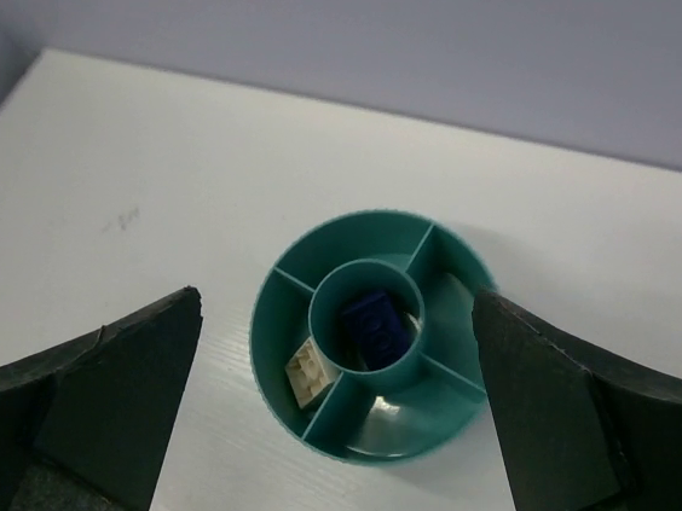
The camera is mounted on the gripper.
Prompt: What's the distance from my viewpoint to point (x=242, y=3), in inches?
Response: About 15 in

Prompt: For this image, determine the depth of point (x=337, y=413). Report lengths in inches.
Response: About 11 in

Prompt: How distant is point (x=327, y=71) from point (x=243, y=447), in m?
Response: About 0.32 m

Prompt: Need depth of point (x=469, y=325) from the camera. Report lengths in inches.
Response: About 13 in

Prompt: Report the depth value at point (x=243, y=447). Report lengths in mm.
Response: About 353 mm

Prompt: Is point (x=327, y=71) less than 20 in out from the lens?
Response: Yes

